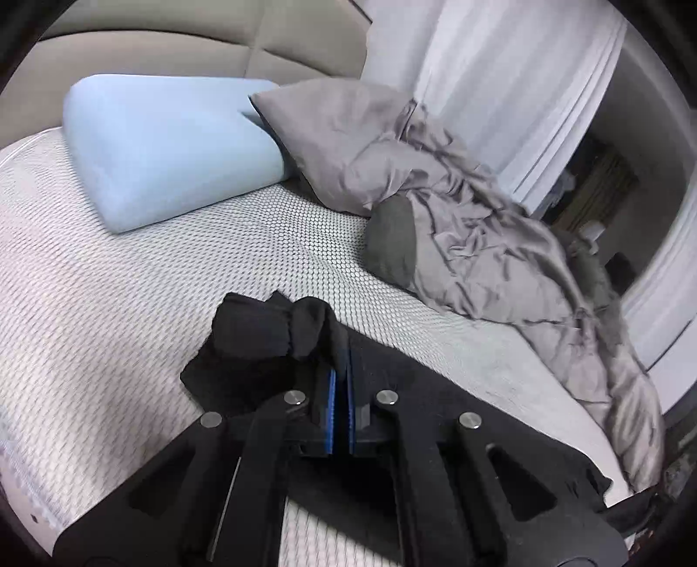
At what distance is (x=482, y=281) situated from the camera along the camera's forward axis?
45.1 centimetres

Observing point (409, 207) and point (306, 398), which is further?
point (409, 207)

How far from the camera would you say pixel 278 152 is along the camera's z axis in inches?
19.26

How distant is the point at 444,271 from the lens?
0.436m

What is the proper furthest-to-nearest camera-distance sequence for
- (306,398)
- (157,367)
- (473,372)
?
(473,372)
(157,367)
(306,398)

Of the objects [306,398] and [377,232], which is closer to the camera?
[306,398]

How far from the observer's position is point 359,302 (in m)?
0.375

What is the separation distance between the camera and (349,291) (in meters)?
0.383

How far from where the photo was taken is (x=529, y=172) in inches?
50.09

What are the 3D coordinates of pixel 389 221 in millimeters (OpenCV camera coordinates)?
(81, -96, 438)

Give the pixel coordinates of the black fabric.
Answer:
(473, 404)

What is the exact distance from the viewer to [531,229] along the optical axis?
562 mm

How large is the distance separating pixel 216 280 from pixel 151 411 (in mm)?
174

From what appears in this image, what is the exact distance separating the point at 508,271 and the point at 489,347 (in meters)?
0.165

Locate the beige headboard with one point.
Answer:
[174, 47]

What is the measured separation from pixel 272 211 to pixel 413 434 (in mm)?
440

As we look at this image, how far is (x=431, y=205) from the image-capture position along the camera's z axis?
1.578 ft

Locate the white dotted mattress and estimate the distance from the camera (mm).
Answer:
[130, 305], 222 mm

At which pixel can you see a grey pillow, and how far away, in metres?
(330, 144), 0.478 metres

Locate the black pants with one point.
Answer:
[261,340]

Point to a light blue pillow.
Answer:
(170,148)

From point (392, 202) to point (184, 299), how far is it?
0.366 m

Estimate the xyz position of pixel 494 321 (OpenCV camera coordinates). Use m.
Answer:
(0.303, 0.082, 0.465)
